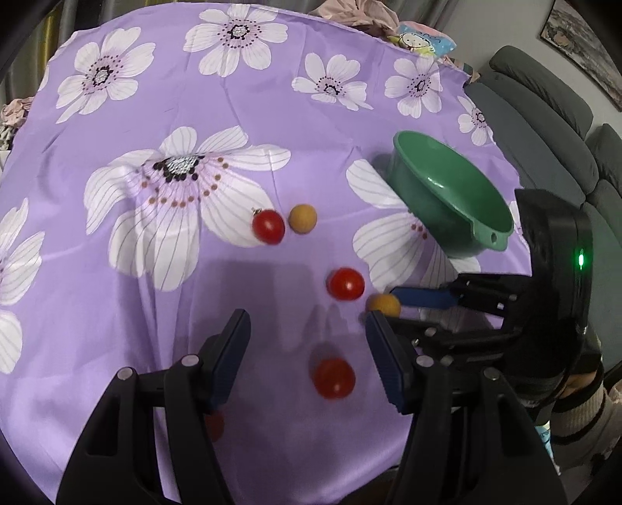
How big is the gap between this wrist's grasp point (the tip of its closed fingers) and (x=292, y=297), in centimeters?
5.8

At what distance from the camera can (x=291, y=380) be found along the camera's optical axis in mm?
147

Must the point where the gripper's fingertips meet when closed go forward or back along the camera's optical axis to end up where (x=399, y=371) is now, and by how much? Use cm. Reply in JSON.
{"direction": "back", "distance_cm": 5.9}

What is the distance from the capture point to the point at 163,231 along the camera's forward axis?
0.590ft

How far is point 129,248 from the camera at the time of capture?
0.466ft

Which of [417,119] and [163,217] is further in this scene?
[417,119]

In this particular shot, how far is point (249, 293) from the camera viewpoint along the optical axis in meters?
0.178

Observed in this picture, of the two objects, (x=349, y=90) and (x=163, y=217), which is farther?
(x=349, y=90)

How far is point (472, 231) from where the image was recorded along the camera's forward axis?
197mm

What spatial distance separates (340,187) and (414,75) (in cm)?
63.1

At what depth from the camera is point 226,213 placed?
214 millimetres

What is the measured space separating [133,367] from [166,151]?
0.820 ft

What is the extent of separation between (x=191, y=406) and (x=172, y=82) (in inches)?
22.04

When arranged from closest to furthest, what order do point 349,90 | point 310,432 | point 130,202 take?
point 310,432, point 130,202, point 349,90

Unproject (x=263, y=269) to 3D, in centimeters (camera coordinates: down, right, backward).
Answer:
(1.3, -4.0, -19.5)

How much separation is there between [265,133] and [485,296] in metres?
0.337

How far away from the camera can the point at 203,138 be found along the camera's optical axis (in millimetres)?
273

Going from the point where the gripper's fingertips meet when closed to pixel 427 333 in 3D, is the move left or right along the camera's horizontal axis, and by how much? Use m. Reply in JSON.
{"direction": "right", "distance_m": 0.074}

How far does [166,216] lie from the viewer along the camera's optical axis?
18.6 cm

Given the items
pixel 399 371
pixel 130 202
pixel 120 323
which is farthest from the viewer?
pixel 130 202

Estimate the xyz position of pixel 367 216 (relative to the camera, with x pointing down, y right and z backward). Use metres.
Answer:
(-0.040, 0.060, -0.251)

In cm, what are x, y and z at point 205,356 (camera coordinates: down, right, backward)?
(3.9, -4.0, -7.8)

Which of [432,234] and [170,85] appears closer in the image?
[432,234]

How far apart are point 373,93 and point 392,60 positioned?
138 mm

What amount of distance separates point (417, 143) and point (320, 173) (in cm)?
18.3

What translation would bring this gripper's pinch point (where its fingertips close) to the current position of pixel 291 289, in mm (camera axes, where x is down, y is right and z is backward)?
(-6, -16, -60)

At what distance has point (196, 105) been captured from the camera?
317 millimetres
